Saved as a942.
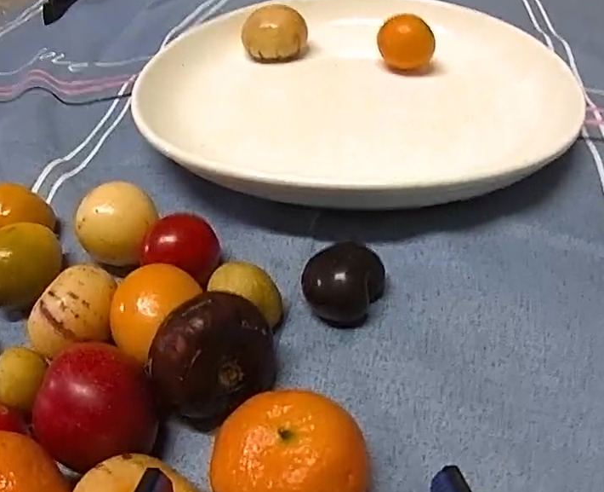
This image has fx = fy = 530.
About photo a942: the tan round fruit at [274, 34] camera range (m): 0.336
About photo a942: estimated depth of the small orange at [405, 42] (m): 0.313
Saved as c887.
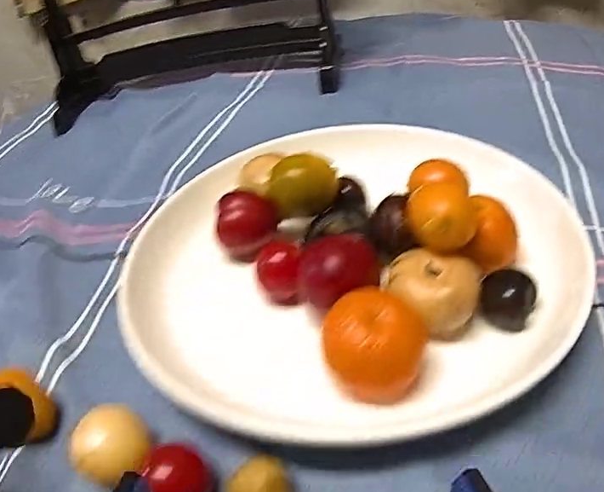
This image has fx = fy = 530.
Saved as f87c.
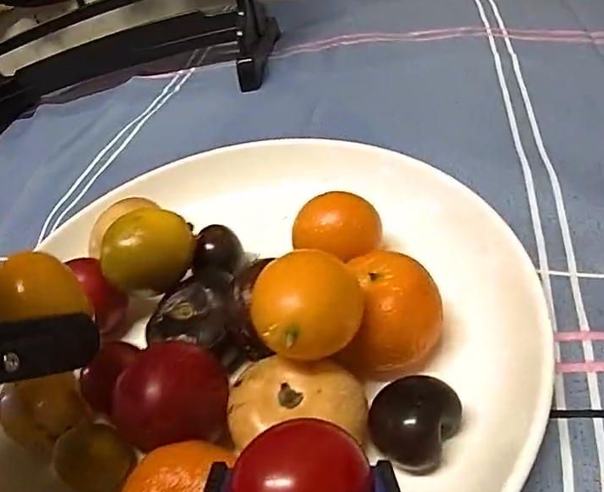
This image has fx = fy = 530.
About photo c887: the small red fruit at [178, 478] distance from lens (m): 0.188
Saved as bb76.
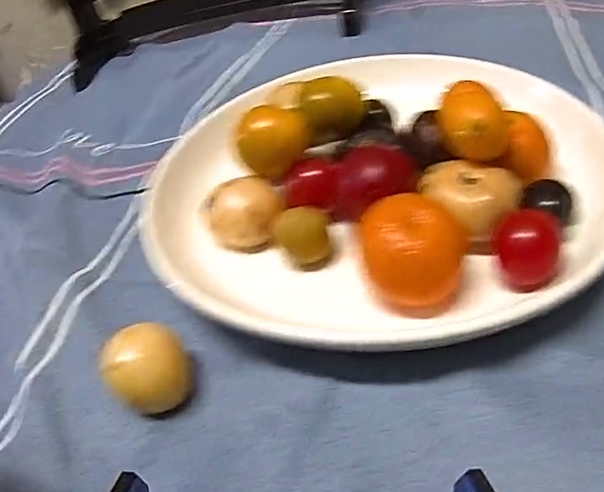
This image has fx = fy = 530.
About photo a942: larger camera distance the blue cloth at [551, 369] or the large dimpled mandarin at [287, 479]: blue cloth
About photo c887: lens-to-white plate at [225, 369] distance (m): 0.252
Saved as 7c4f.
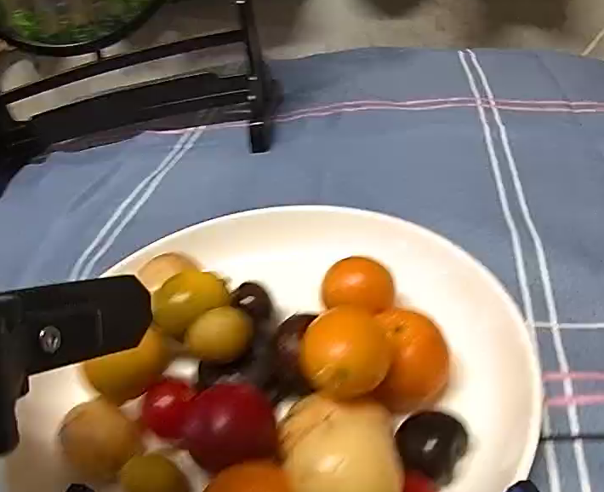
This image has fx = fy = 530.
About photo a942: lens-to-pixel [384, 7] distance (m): 0.371
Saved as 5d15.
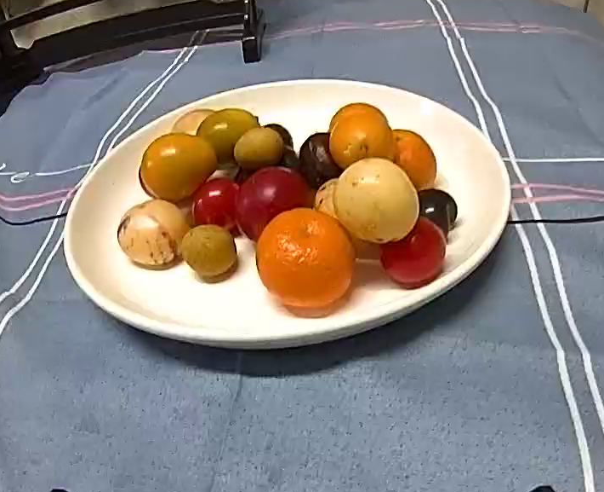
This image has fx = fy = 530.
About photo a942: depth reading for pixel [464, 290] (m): 0.195
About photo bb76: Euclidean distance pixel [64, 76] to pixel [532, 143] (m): 0.612
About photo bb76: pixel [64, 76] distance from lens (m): 0.638
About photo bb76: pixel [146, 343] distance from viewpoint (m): 0.204
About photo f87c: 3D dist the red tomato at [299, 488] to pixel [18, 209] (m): 0.367
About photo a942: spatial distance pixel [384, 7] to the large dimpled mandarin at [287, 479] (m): 0.355
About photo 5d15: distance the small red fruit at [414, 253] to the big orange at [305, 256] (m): 0.051
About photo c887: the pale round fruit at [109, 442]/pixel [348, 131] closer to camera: pale round fruit at [109, 442]
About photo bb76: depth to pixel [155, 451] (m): 0.194
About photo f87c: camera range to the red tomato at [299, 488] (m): 0.096
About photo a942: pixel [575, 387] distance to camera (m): 0.161
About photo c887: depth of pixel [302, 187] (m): 0.296
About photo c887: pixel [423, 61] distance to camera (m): 0.549
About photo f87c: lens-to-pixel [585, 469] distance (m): 0.144
